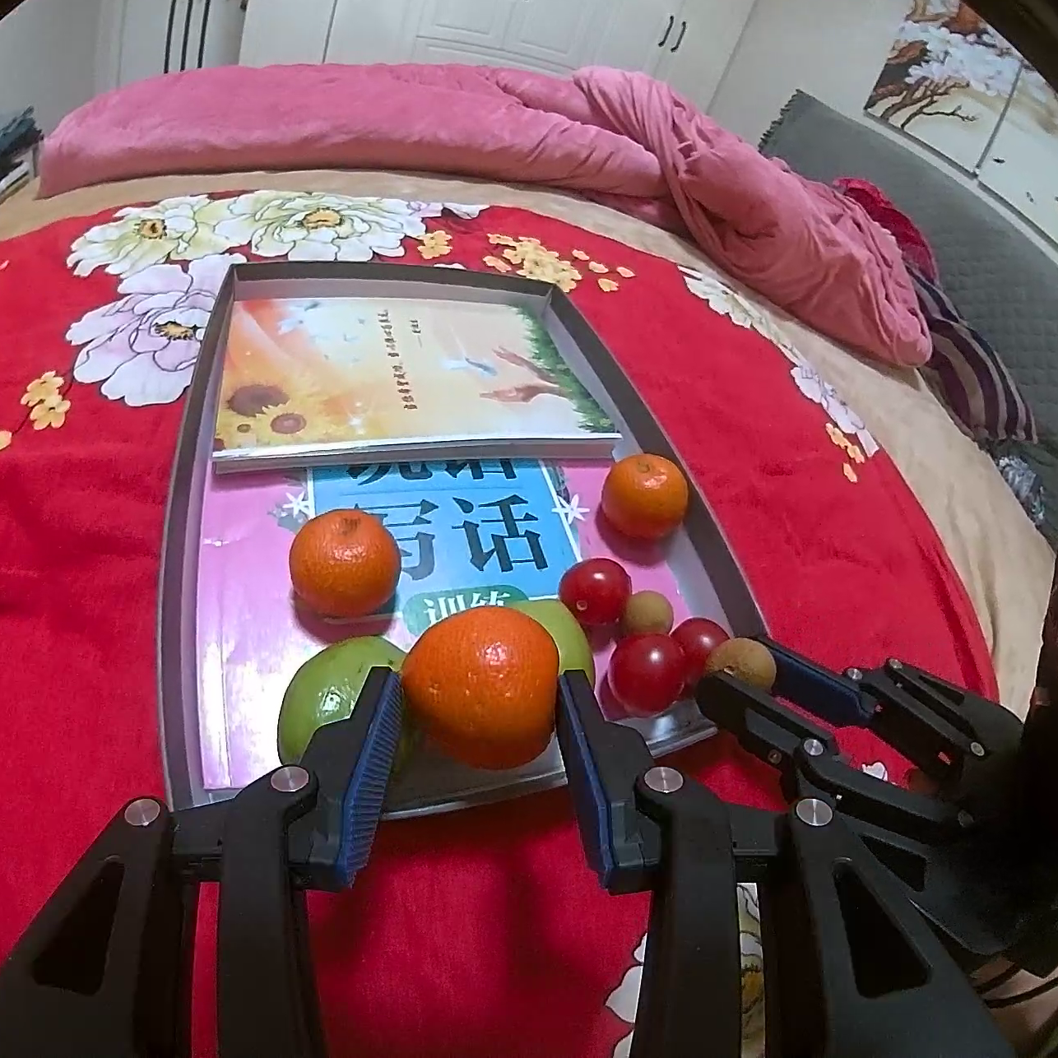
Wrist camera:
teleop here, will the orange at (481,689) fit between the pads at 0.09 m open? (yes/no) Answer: Yes
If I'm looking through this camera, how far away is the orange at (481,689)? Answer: ~0.107 m
